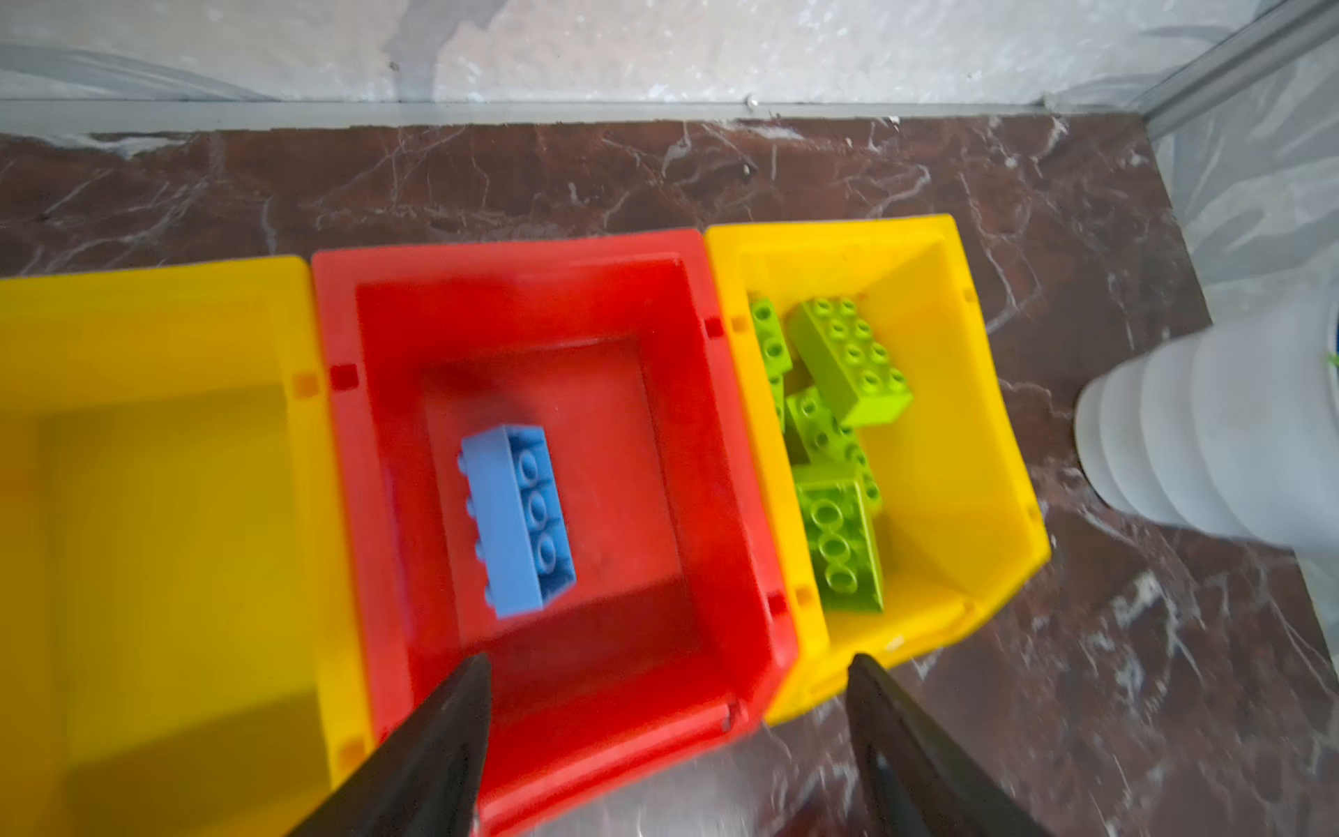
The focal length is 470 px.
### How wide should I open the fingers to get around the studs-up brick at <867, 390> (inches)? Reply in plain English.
Approximately 1.4 in.

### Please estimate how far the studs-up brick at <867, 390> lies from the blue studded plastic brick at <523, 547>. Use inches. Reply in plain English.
Straight line: 6.3 in.

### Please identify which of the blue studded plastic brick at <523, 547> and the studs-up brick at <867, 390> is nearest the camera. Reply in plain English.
It's the blue studded plastic brick.

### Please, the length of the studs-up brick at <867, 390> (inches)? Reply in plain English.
close to 2.6 in

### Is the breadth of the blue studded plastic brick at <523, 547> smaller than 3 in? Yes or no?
yes

